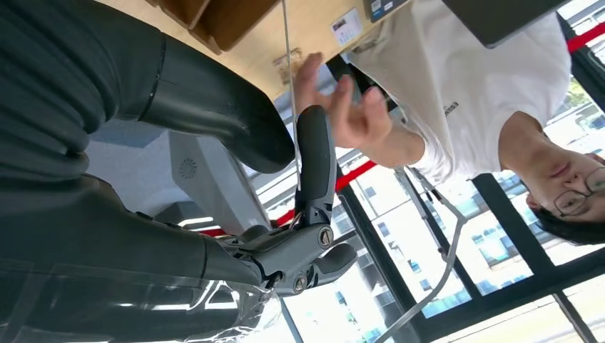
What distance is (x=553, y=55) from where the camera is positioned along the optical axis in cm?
74.6

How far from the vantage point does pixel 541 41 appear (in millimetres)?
754
